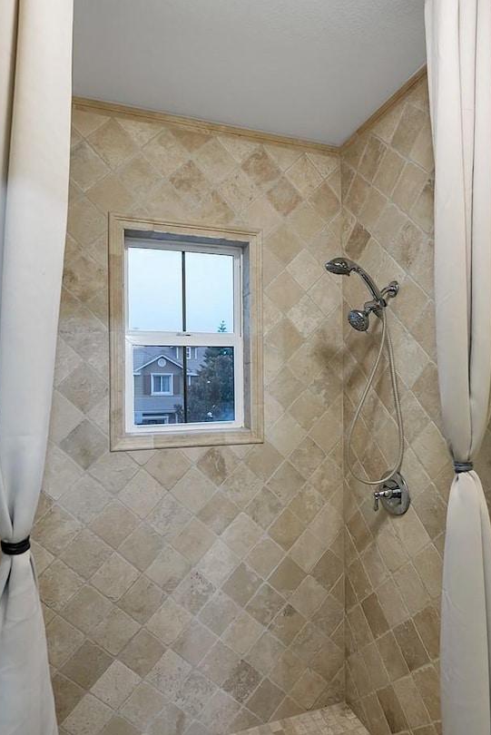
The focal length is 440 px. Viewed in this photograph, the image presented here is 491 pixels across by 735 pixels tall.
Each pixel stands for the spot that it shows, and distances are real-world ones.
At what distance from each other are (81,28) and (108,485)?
1.47 m

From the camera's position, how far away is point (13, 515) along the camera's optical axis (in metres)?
0.83

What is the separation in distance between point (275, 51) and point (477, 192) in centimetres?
81

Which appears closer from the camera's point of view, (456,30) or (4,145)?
(4,145)

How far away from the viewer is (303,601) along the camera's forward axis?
72.9 inches

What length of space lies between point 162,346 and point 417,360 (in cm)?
98

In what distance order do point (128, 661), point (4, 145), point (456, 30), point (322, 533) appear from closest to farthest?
point (4, 145), point (456, 30), point (128, 661), point (322, 533)

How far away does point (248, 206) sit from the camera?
1.84 metres

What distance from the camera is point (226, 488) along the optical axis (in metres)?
1.76

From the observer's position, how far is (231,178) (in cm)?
182

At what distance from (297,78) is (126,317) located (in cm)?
105

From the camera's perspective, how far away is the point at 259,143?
1.87 m

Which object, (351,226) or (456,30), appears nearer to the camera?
(456,30)

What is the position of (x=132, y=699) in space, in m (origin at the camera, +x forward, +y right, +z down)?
(1.60, -0.41, 1.22)

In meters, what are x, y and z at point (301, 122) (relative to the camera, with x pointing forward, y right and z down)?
(1.81, 0.22, -0.98)

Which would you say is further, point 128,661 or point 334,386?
point 334,386

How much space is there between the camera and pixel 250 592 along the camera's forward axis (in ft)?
5.81

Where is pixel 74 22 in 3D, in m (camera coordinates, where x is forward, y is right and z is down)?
(1.29, -0.50, -1.00)

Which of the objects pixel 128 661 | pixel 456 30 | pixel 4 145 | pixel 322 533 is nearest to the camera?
pixel 4 145

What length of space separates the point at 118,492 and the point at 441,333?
3.98 ft

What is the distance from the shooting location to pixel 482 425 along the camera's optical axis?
111 cm

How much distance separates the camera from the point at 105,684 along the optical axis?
1.57 m

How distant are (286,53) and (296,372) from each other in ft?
3.67
